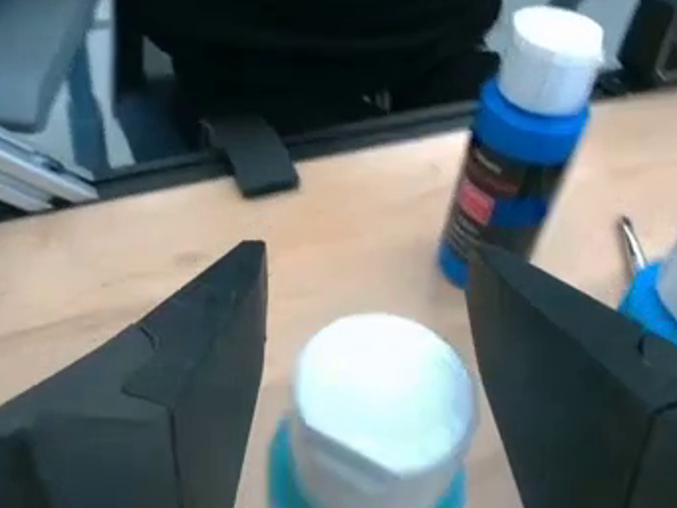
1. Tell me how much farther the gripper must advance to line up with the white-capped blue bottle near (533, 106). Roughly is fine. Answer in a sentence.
The axial distance from the jaws to the white-capped blue bottle near (533, 106) is 9 cm.
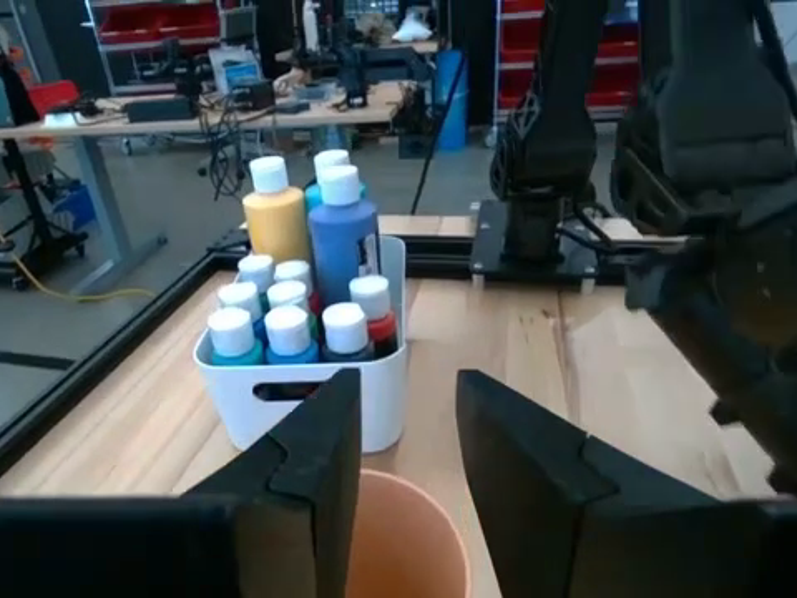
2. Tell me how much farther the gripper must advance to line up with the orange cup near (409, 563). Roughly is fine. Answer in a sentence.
The axial distance from the jaws to the orange cup near (409, 563) is 5 cm.
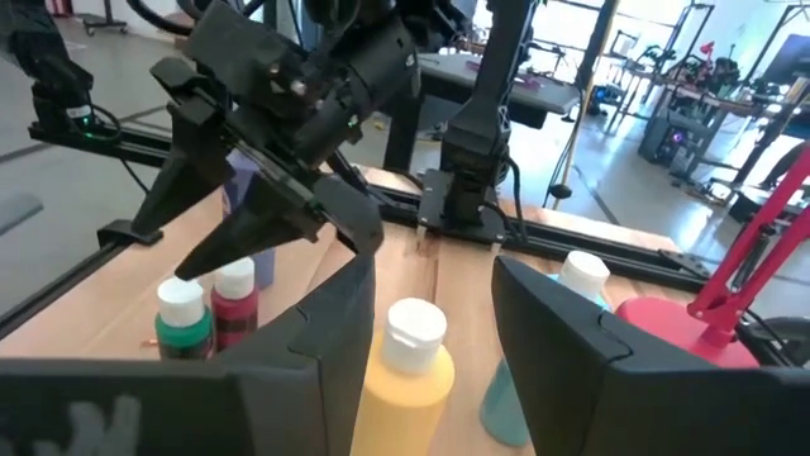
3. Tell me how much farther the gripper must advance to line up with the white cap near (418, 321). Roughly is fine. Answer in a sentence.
The axial distance from the jaws to the white cap near (418, 321) is 6 cm.
